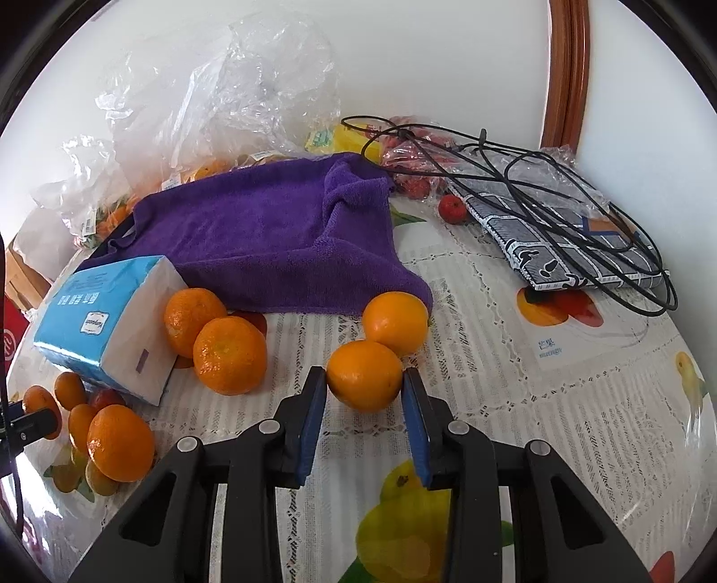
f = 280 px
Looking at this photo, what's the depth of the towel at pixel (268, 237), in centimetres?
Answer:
Maybe 23.5 cm.
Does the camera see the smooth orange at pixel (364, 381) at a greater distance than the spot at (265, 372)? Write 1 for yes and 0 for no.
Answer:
0
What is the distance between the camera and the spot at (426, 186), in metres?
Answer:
Approximately 0.262 m.
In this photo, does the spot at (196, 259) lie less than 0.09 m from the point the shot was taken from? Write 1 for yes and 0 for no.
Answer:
0
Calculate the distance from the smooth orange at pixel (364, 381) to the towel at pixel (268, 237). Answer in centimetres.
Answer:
I get 18.1 cm.
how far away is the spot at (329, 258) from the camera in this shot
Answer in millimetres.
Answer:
Roughly 155 mm from the viewpoint.
